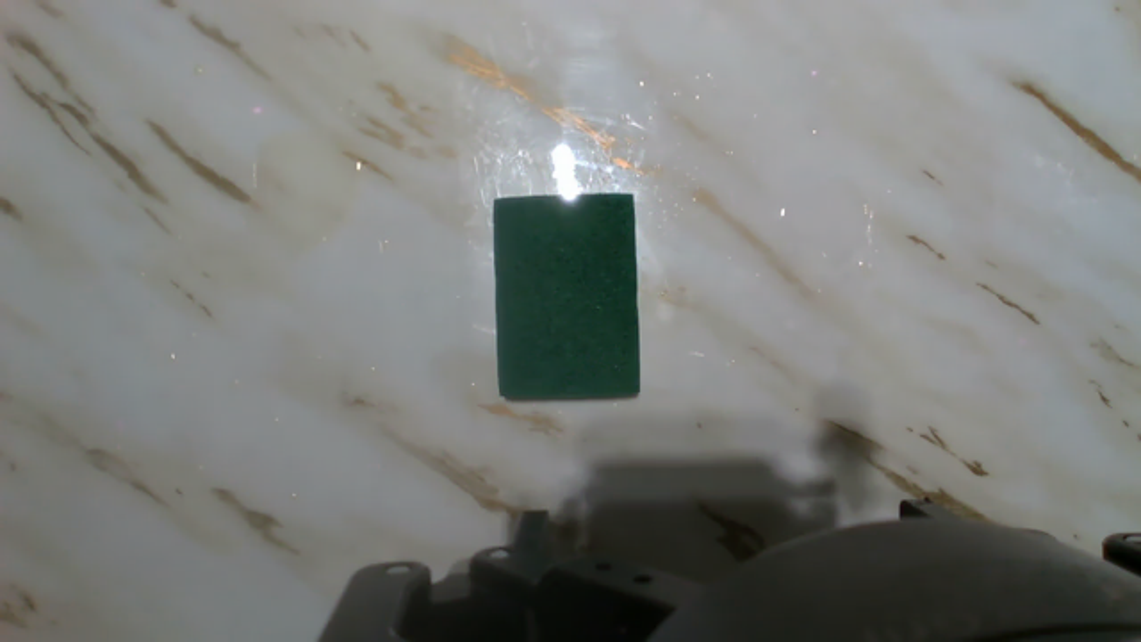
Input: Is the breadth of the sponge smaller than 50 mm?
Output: no
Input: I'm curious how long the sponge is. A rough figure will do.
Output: 98 mm
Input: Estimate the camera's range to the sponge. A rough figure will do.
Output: 396 mm
